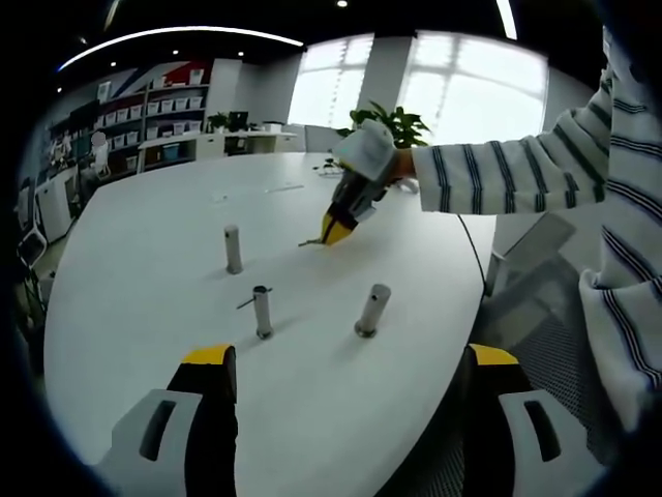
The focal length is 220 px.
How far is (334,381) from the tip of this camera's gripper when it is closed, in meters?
0.094

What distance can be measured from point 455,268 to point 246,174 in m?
0.714

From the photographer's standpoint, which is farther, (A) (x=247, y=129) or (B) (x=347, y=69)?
(A) (x=247, y=129)

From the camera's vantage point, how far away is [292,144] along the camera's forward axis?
118.93 inches

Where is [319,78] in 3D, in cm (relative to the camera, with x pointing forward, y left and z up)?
(295.2, 47.2, 310.8)

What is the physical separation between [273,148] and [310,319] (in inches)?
128.58

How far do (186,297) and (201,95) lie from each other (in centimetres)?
554.0

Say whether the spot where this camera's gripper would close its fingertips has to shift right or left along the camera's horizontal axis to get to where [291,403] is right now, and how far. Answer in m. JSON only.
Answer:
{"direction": "left", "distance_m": 0.051}

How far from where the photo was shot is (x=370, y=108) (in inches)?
98.05

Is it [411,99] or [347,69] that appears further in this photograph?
[347,69]

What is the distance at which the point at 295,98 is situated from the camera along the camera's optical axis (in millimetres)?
3450

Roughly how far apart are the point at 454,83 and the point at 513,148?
2.560 metres

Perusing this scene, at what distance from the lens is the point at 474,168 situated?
258 millimetres

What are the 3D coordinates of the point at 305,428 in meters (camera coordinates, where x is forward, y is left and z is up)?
(0.138, 0.033, -0.146)

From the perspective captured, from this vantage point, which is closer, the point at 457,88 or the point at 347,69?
the point at 457,88

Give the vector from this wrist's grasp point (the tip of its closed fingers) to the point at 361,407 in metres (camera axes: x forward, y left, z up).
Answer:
(0.049, -0.011, -0.082)

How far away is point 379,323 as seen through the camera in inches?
10.16

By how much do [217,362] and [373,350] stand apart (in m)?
0.179

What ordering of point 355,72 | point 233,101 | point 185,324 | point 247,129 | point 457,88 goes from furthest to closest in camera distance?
1. point 233,101
2. point 247,129
3. point 355,72
4. point 457,88
5. point 185,324

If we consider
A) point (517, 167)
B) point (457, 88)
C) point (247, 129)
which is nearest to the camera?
point (517, 167)

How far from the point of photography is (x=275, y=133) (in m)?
2.876

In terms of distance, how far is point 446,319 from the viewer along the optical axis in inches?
11.14

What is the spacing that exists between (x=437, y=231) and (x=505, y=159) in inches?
13.46

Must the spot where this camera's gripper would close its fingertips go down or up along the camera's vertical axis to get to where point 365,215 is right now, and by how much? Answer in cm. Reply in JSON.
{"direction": "up", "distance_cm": 11.5}

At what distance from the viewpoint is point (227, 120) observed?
2.399 metres

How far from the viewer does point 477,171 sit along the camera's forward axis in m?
0.257

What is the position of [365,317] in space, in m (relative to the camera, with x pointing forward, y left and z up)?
(0.225, -0.021, -0.068)
